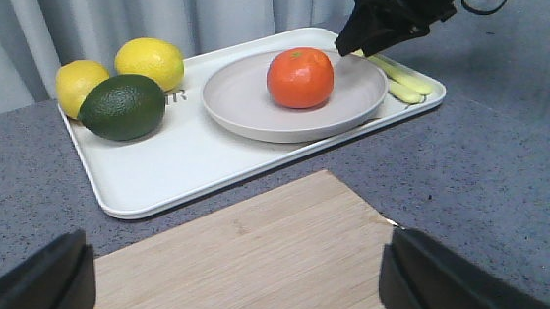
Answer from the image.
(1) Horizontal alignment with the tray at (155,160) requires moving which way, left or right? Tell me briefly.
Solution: My answer: left.
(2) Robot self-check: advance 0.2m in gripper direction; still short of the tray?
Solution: Yes
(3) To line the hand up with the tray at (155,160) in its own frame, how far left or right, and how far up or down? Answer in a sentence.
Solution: It's 0.073m left and 0.103m down in the gripper's frame.
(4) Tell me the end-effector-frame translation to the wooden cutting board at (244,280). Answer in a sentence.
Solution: It's 0.009m right, 0.123m down and 0.176m forward.
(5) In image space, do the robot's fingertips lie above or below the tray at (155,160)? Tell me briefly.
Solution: In the image, the robot's fingertips are below the tray at (155,160).
